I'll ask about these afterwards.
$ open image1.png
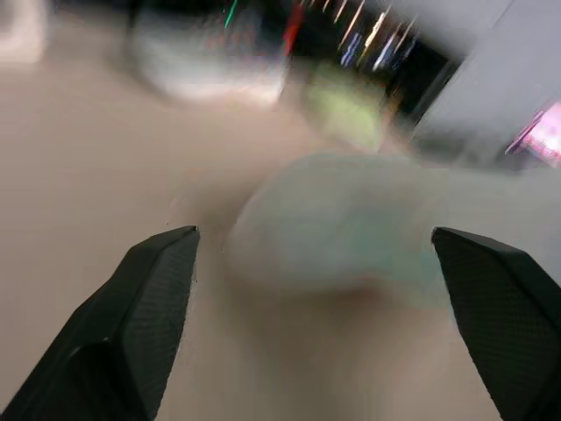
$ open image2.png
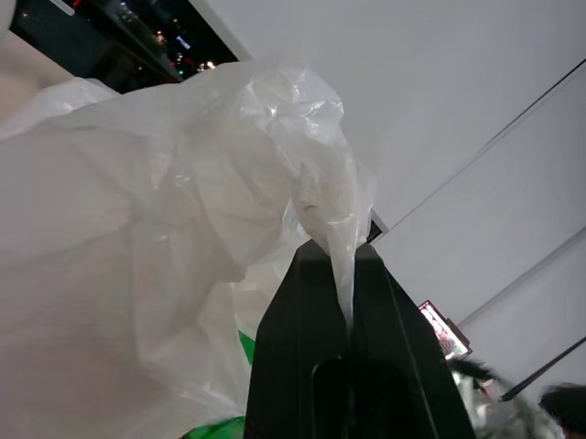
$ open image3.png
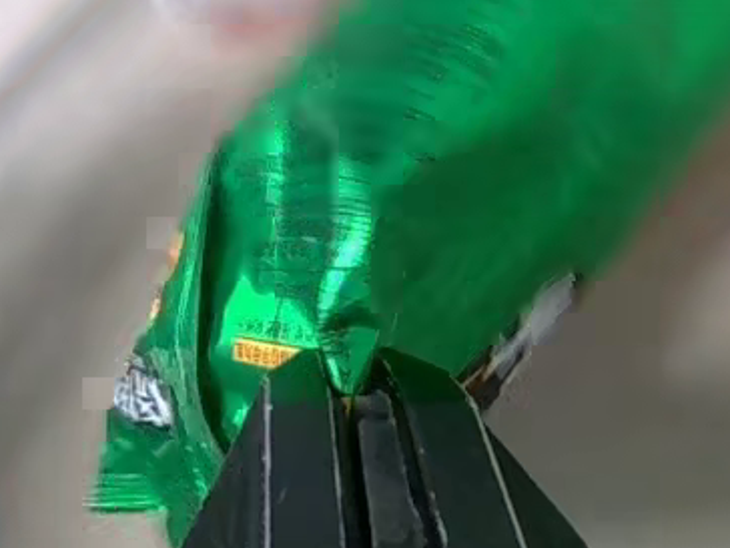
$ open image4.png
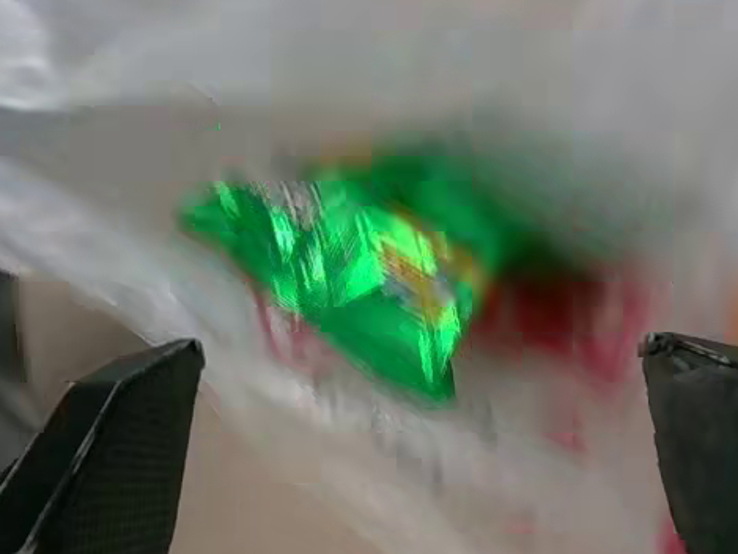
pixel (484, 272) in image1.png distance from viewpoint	0.08 m
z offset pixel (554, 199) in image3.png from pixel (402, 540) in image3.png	0.06 m
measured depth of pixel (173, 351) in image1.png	0.08 m
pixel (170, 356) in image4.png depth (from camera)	0.09 m
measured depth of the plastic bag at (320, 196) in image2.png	0.07 m
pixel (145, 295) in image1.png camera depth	0.07 m
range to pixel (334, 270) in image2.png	0.07 m
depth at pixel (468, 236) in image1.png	0.09 m
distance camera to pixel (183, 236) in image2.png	0.11 m
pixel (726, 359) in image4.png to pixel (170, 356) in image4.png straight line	0.07 m
